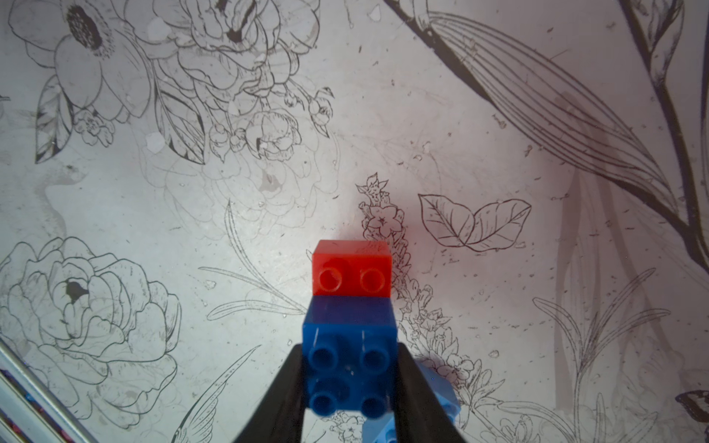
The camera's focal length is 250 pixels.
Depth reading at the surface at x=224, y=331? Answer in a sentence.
The surface at x=224, y=331 sits about 16.9 cm away.

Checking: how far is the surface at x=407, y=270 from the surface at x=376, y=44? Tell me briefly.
Around 12.3 cm, point to point.

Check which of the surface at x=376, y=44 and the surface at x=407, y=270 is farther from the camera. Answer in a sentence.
The more distant is the surface at x=407, y=270.

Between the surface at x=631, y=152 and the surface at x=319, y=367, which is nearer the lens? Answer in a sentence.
The surface at x=319, y=367 is nearer the lens.

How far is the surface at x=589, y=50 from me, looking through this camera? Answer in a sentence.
The depth is 13.2 cm.

